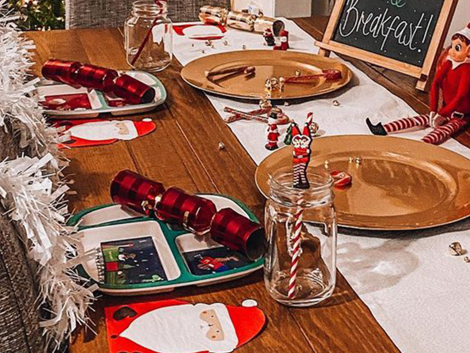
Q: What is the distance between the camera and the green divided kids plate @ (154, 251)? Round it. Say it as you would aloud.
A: One hundred fifty-seven centimetres.
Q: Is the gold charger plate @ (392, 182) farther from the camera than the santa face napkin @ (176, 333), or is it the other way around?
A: The gold charger plate.
